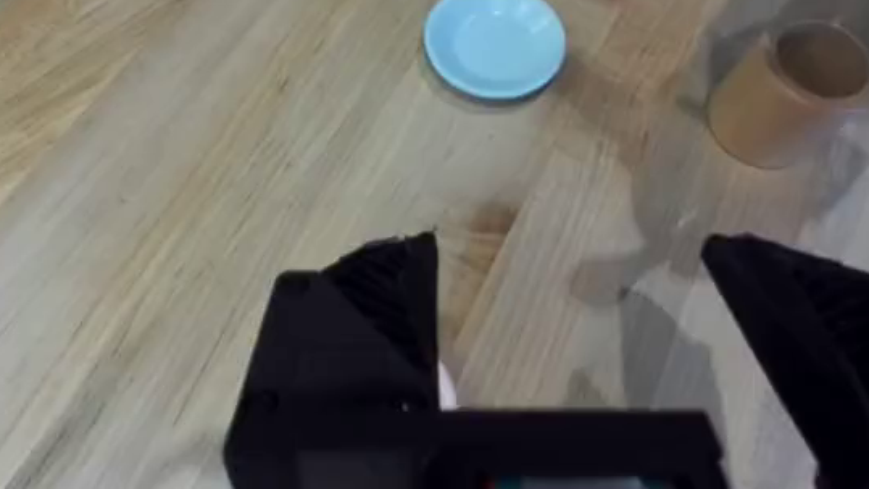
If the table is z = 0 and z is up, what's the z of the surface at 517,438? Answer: About 19.9 centimetres.
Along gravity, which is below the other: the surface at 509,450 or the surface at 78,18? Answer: The surface at 78,18.
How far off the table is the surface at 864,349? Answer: About 18.2 centimetres.
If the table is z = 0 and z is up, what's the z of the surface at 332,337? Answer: About 17.7 centimetres.
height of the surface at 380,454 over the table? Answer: About 19.4 centimetres.
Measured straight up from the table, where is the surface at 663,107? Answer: About 0.0 centimetres.
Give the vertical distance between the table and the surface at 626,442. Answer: About 20.2 centimetres.
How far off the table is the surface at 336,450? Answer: About 19.2 centimetres.
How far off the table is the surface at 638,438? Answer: About 20.2 centimetres.
